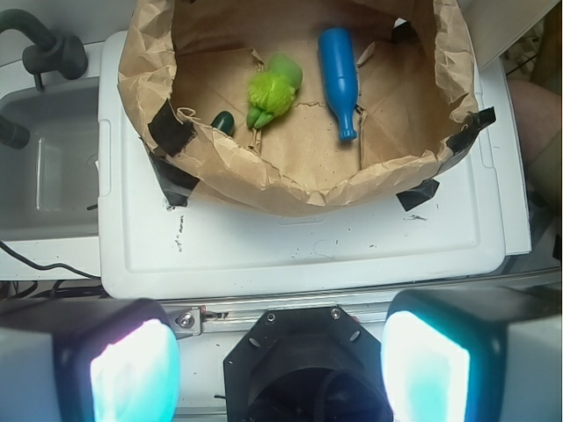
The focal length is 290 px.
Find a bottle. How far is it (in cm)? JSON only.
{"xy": [339, 76], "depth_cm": 27.5}
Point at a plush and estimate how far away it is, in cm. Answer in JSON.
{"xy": [272, 88], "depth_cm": 26.8}
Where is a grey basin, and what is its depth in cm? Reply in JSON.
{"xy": [49, 167], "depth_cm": 38.1}
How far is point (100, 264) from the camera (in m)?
0.297
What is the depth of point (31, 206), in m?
0.370
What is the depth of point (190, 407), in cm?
30.6
